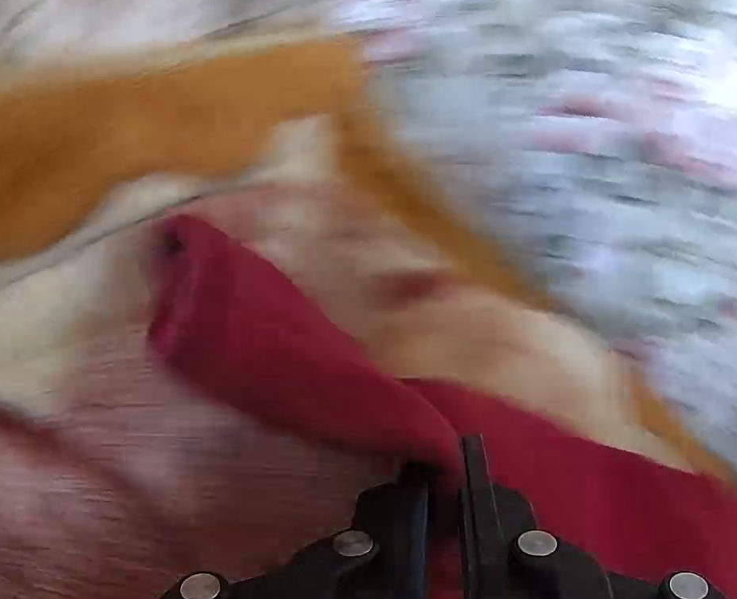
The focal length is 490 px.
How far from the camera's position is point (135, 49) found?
183 millimetres

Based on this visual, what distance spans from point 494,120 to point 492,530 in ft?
1.00

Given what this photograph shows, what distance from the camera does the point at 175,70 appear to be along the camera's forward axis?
7.68 inches

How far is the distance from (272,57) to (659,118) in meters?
0.26

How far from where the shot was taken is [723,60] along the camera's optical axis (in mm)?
265

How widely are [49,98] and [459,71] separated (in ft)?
0.88

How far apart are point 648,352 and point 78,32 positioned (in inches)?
16.08

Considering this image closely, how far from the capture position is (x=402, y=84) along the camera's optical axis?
0.34 metres

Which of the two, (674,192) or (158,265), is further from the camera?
(674,192)

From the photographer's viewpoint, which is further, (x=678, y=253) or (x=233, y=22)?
(x=678, y=253)

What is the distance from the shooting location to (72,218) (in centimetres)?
15.4

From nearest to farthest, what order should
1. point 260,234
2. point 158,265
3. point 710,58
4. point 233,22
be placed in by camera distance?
point 158,265 < point 260,234 < point 233,22 < point 710,58

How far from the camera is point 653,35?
27.8cm

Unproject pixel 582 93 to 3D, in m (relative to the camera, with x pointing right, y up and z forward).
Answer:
(0.145, 0.148, 0.300)

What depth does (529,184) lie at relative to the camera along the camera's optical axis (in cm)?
32.9

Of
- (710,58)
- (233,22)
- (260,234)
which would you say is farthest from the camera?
(710,58)

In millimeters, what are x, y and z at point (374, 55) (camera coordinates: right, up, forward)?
(-1, 182, 337)

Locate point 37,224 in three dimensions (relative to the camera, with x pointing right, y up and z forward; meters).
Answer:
(-0.117, 0.028, 0.143)

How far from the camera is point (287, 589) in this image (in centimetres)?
6.5

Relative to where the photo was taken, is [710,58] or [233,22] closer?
[233,22]

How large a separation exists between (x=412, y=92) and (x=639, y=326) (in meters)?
0.24

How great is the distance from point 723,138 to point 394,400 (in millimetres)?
326

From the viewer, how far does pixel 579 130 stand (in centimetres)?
30.7
